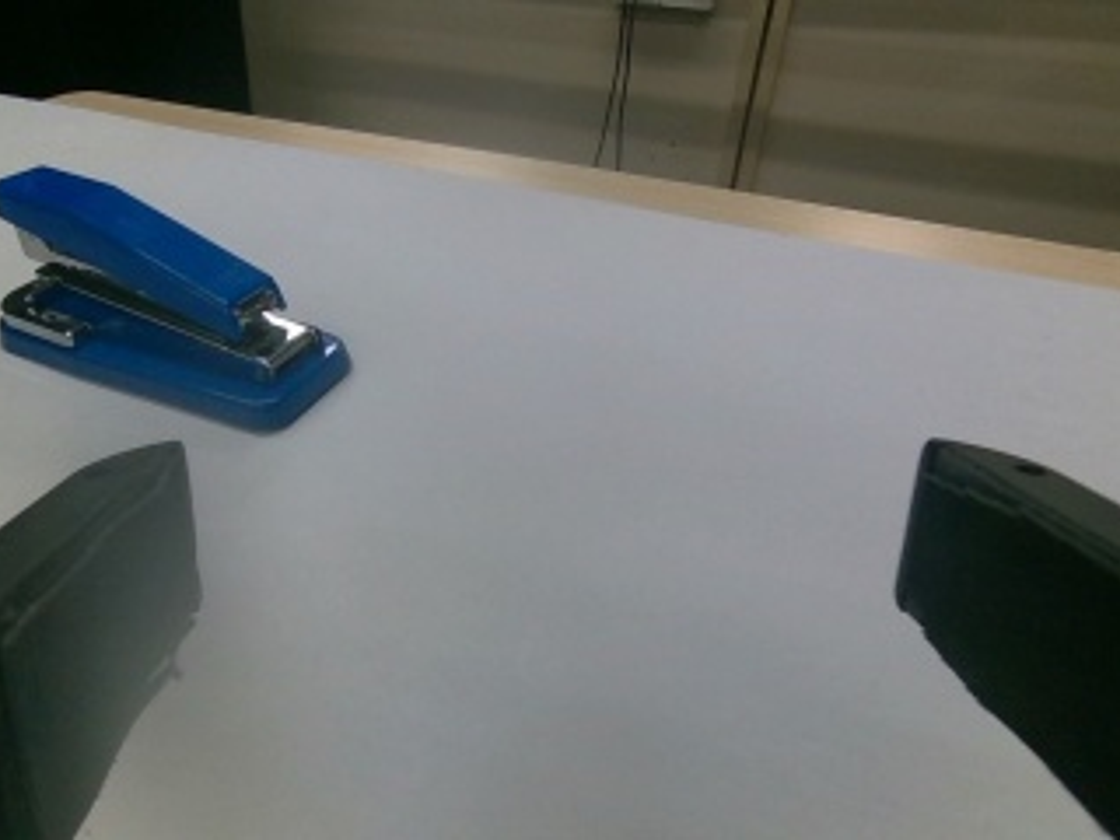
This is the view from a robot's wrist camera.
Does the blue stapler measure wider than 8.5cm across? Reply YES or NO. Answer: NO
